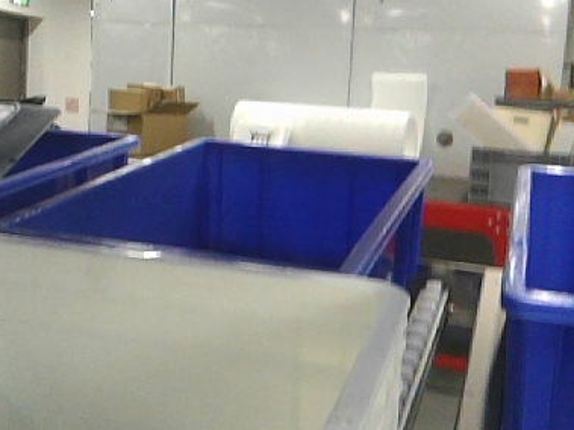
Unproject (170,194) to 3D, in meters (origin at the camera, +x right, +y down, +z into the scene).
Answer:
(-0.150, -0.027, 0.970)

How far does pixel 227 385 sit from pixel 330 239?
23.62 inches

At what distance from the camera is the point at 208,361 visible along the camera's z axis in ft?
1.45

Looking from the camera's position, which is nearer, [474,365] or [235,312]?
[235,312]

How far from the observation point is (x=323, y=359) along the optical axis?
1.374 ft

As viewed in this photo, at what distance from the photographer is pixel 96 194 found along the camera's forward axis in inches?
31.56

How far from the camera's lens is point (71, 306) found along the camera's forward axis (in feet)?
1.52

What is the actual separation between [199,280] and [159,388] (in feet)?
0.25

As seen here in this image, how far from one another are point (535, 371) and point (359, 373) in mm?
301

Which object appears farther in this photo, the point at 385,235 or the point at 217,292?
the point at 385,235

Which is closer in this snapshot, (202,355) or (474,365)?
(202,355)

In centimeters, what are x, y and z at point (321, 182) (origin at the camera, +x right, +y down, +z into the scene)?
(4.7, -4.5, 102.2)

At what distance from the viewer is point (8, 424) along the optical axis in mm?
502

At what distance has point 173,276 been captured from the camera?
0.44m

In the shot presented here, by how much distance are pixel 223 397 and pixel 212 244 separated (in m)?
0.64

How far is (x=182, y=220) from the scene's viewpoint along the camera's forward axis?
1005 millimetres

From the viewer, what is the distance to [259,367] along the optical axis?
1.421 ft

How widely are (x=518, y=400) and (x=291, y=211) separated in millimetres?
510

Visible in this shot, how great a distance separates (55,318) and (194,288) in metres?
0.10

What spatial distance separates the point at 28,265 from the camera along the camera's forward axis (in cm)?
46.6

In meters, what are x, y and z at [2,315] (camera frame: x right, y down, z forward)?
(-0.177, 0.062, 0.477)
